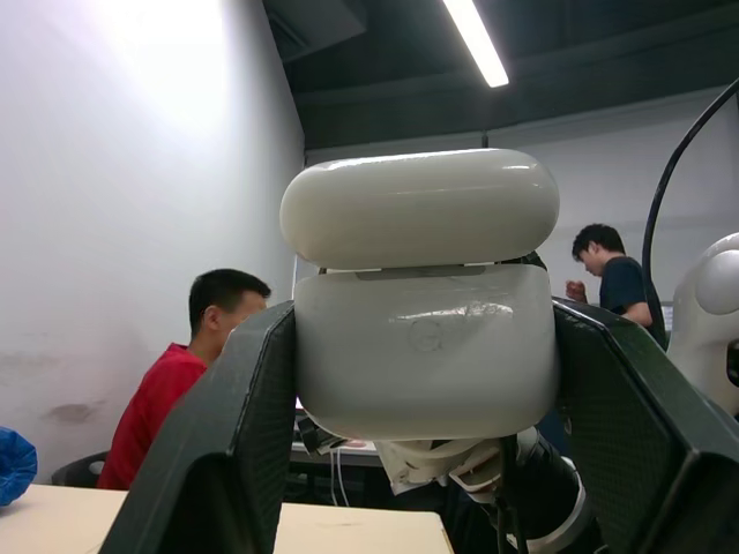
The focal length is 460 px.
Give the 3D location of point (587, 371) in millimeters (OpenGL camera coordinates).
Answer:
(38, -16, -80)

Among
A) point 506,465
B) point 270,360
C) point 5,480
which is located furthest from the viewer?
point 5,480

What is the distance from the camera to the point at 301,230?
0.088 meters

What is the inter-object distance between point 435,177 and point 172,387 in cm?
100.7

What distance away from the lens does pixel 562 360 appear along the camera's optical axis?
0.301 feet

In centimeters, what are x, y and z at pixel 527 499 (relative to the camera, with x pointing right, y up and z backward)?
(8.9, -12.5, -25.5)

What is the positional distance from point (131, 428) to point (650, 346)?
1.064 meters

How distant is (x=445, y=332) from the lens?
0.088 meters

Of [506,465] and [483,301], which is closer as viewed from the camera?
[483,301]

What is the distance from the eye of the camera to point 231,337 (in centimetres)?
8.4

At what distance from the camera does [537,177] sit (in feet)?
0.275

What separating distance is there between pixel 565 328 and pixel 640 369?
25mm

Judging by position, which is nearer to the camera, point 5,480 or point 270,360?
point 270,360

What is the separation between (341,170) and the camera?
8.8cm

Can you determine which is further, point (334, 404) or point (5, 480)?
point (5, 480)

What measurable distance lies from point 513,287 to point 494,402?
0.073 ft

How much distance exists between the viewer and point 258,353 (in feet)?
0.252

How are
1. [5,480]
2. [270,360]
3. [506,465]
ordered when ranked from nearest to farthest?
1. [270,360]
2. [506,465]
3. [5,480]

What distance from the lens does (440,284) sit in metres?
0.091

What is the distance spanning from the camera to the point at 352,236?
0.086 metres

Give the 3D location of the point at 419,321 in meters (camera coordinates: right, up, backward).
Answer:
(0.010, -0.008, -0.090)

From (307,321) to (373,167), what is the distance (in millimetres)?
33

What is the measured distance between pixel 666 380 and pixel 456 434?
0.039m
